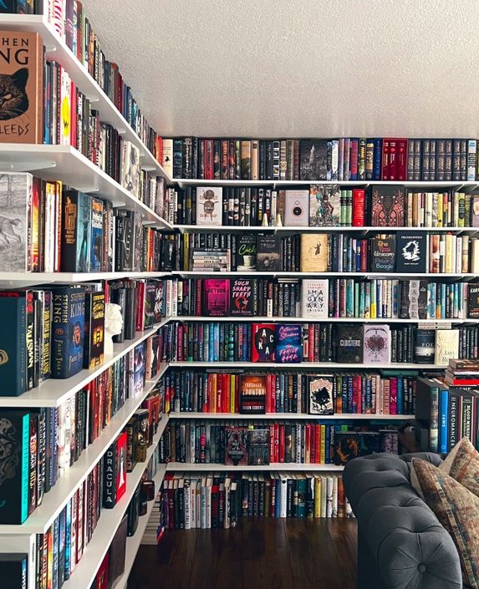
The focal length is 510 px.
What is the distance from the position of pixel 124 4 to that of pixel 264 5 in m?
0.48

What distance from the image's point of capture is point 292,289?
3.40 m

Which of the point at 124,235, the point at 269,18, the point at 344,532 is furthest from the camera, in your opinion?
the point at 344,532

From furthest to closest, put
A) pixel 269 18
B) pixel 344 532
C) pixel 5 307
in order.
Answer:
pixel 344 532, pixel 269 18, pixel 5 307

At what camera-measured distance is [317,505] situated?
11.1 feet

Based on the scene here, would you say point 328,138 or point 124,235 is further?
point 328,138

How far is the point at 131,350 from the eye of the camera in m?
2.37

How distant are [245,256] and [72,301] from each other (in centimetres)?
202

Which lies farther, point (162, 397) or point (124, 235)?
point (162, 397)

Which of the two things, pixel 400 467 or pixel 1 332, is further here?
pixel 400 467

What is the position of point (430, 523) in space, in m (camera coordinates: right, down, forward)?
(0.66, 0.79, 1.74)

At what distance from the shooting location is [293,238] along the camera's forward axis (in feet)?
11.2

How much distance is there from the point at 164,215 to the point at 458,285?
2008 mm

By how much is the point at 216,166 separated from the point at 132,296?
133 centimetres

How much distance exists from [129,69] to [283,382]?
210 cm

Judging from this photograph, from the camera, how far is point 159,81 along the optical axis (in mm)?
2398

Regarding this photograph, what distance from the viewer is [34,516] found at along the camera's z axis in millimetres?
1260

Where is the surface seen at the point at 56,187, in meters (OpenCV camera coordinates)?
(-0.51, -0.30, 1.43)

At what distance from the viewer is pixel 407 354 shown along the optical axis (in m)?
3.40

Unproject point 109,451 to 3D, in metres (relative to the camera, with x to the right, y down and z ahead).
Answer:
(-0.50, 0.60, 1.97)

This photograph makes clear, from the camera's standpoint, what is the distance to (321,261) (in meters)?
3.36

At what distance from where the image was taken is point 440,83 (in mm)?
2326

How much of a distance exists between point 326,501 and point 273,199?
2056 mm
